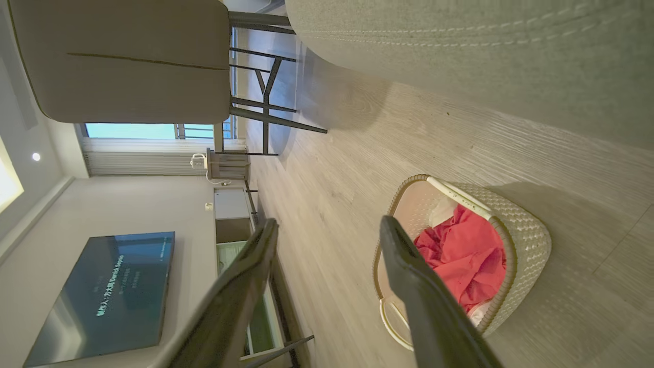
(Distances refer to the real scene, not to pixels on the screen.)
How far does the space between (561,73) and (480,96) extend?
0.219 feet

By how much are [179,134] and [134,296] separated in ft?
8.161

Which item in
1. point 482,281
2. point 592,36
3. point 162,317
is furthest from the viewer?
point 162,317

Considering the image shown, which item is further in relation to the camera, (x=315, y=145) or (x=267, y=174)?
(x=267, y=174)

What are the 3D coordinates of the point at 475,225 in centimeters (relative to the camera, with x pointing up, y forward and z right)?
(-7.3, 41.6, 25.1)

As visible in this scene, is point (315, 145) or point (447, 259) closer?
point (447, 259)

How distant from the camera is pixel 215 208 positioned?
2.576m

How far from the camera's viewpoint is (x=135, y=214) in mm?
2874

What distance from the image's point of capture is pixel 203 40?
2.663ft

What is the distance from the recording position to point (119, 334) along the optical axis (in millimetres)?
1638

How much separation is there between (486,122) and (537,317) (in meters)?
0.338

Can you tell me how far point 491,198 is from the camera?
0.391 metres

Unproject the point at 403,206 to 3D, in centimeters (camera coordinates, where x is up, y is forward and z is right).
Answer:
(-4.8, 48.6, 15.0)

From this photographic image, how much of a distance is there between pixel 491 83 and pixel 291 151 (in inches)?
61.90

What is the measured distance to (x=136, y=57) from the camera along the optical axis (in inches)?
28.45

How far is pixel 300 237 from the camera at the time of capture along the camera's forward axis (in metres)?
1.547

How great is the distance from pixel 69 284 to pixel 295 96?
229.0 cm

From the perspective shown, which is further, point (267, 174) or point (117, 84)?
point (267, 174)

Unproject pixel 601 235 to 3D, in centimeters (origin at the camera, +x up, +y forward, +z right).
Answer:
(-7.2, 31.4, 36.4)

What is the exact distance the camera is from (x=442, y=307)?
65 mm

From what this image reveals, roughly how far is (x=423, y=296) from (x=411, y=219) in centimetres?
46.3

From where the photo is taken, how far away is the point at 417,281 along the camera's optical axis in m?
0.074

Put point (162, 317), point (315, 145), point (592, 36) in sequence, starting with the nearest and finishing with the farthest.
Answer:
point (592, 36)
point (315, 145)
point (162, 317)
